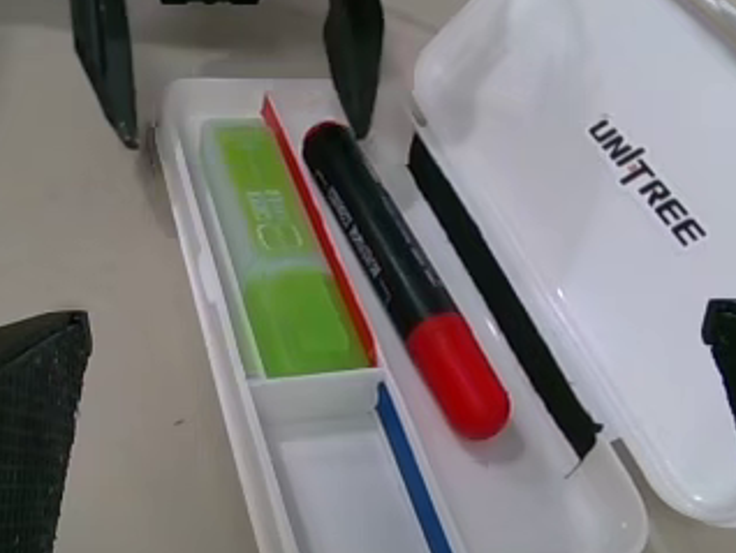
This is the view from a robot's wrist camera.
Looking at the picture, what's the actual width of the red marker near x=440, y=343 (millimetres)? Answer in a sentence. The red marker near x=440, y=343 measures 17 mm across.
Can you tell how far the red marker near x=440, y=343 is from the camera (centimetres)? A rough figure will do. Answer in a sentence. Seen from the camera, the red marker near x=440, y=343 lies at a depth of 24 cm.
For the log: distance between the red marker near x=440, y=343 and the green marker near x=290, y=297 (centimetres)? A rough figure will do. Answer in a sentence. The distance of the red marker near x=440, y=343 from the green marker near x=290, y=297 is about 4 cm.
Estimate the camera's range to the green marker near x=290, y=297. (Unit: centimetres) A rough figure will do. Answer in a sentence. The green marker near x=290, y=297 is at a depth of 24 cm.
